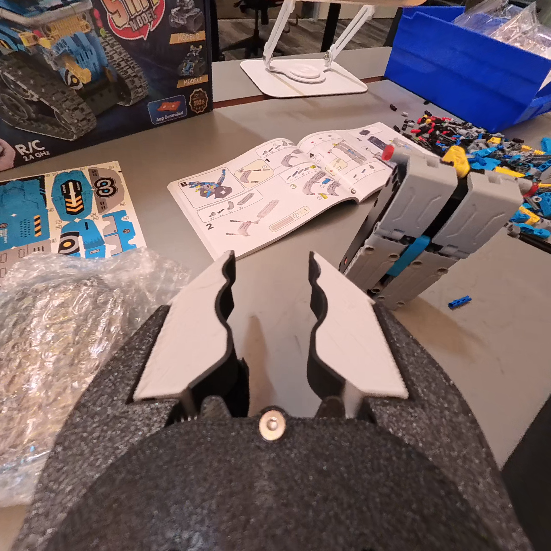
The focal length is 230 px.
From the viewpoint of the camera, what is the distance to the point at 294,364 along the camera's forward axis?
0.169m

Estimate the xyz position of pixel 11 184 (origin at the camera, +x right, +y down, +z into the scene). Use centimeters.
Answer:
(-26.5, -9.2, 23.3)

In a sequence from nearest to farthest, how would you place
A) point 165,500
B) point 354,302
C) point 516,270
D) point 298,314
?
point 165,500
point 354,302
point 298,314
point 516,270

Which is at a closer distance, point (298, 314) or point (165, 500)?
point (165, 500)

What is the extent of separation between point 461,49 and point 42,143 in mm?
626

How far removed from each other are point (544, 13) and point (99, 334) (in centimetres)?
584.2

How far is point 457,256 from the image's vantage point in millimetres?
139

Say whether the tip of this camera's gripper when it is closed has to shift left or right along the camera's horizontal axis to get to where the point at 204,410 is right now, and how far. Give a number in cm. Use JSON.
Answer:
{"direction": "left", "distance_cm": 1.8}

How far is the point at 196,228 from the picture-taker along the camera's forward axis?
0.226 metres

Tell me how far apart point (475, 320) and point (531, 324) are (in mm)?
53

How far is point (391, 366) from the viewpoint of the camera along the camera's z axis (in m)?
0.069

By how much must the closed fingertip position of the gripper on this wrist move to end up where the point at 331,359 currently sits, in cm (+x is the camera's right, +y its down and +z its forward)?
(1.7, 4.0, -8.2)

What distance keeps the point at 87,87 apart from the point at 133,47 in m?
0.063

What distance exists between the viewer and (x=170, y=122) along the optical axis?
32.2 cm

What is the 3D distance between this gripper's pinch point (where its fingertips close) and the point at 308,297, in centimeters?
6.4

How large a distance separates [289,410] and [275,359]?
0.034 meters

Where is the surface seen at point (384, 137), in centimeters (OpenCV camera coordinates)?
(17.0, -21.5, 36.0)

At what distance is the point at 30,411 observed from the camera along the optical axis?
0.330 feet

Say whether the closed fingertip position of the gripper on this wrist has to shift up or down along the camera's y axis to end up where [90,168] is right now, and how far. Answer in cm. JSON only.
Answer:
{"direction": "up", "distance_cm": 10.5}

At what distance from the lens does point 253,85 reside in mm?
418

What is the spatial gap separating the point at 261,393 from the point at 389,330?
10.9 cm

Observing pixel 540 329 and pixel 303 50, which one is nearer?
pixel 540 329

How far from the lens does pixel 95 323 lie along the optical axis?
0.401ft

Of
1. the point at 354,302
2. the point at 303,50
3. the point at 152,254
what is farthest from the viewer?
the point at 303,50

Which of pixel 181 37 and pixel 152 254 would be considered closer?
pixel 152 254

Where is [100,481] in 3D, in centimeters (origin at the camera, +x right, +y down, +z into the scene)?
(-3.3, 3.9, 4.3)

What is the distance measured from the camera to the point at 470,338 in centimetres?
19.4
